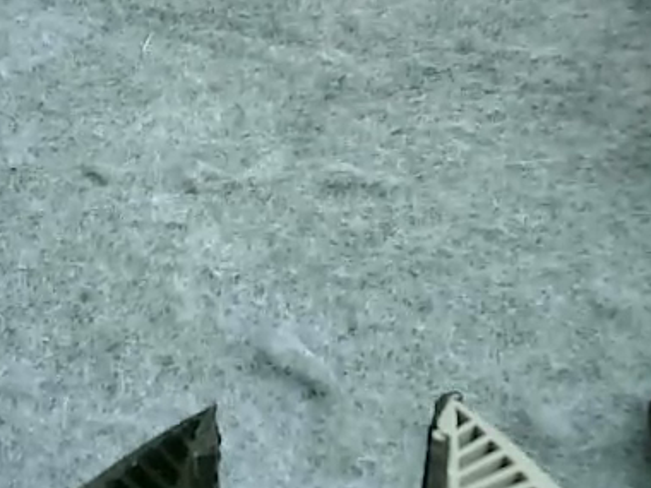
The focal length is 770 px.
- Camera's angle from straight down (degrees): 26
